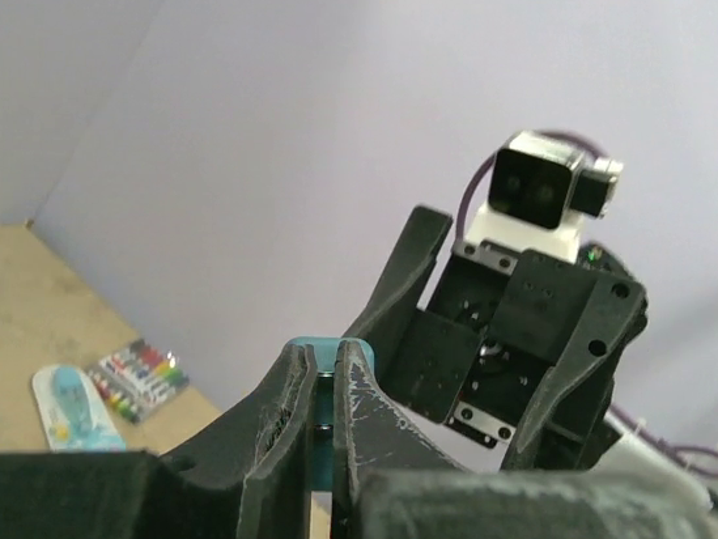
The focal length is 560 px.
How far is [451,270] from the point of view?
0.31 m

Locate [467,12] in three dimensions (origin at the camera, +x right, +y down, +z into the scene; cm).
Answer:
(14.7, -34.9, 75.7)

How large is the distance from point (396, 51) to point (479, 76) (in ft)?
0.39

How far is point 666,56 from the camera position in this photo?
72.4cm

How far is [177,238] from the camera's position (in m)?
0.88

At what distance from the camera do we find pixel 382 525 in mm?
31

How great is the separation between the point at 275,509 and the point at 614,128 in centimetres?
79.7

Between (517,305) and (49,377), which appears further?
(49,377)

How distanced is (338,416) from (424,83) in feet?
2.43

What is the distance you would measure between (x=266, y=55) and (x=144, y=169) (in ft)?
0.87

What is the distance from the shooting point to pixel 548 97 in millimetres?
755

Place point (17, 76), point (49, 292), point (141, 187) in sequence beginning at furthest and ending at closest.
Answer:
1. point (141, 187)
2. point (49, 292)
3. point (17, 76)

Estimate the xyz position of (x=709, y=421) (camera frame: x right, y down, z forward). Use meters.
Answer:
(0.476, 0.207, 0.763)

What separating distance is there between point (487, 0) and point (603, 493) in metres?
0.83

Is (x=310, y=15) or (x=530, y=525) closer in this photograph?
(x=530, y=525)

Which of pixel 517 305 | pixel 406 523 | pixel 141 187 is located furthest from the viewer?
pixel 141 187

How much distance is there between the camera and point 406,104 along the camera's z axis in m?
0.78

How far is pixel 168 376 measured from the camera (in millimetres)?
803

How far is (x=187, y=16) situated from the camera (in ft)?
2.77

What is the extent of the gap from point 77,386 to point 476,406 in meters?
0.54

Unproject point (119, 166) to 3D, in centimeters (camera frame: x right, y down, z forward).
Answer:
(-38.5, -16.5, 89.6)

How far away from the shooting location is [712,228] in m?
0.74
